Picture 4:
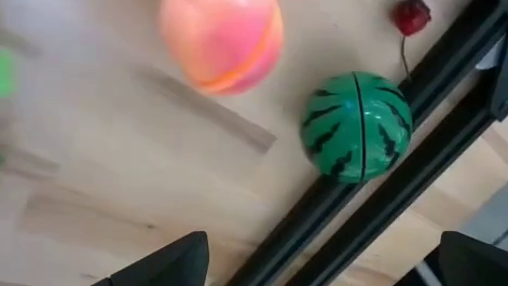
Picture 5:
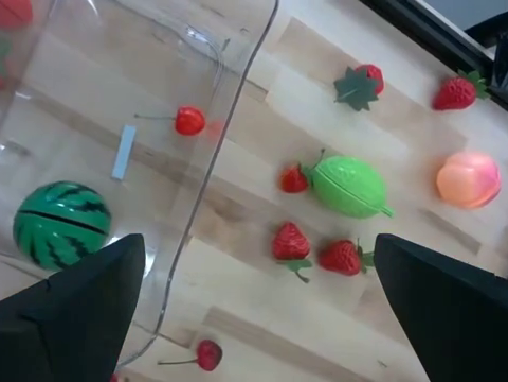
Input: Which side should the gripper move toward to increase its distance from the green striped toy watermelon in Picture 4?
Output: left
